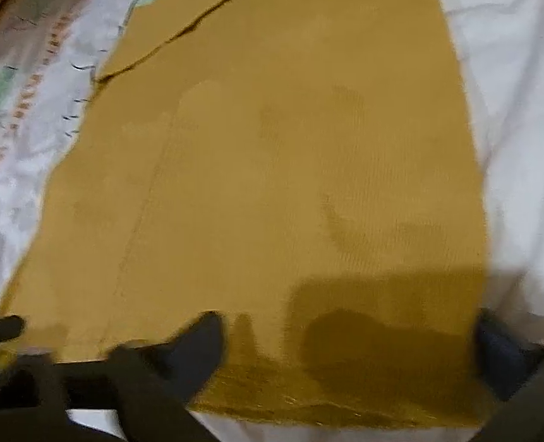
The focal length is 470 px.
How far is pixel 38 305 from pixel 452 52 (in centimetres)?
29.4

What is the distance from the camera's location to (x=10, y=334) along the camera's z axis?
0.282 meters

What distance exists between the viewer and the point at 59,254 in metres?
0.309

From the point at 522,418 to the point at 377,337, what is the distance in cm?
7.5

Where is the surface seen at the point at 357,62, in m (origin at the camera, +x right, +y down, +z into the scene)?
(0.037, -0.071, 0.200)

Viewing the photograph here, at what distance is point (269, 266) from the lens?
17.4cm

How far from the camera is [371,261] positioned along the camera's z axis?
5.82 inches

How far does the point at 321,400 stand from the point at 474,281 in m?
0.057

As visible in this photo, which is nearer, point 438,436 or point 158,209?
point 438,436

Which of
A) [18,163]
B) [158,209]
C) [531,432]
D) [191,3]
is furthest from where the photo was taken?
[18,163]

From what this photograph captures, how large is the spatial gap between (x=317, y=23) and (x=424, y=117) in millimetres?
106

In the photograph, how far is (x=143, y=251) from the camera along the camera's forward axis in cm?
23.2

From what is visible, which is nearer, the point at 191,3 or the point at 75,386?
the point at 75,386

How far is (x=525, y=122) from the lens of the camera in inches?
5.28

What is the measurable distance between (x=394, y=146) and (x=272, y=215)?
55 millimetres

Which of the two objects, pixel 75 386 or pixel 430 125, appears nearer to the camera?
pixel 75 386

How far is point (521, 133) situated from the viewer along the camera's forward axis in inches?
5.26

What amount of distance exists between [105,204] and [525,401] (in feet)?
0.903

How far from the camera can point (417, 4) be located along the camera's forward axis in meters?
0.194

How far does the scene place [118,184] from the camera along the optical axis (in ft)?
0.954

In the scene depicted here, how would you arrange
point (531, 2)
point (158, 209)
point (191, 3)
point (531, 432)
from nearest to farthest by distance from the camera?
point (531, 432), point (531, 2), point (158, 209), point (191, 3)

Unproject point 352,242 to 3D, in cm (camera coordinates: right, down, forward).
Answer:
(2.7, 0.7, 15.6)

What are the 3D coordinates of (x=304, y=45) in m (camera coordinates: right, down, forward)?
(0.015, -0.091, 0.232)
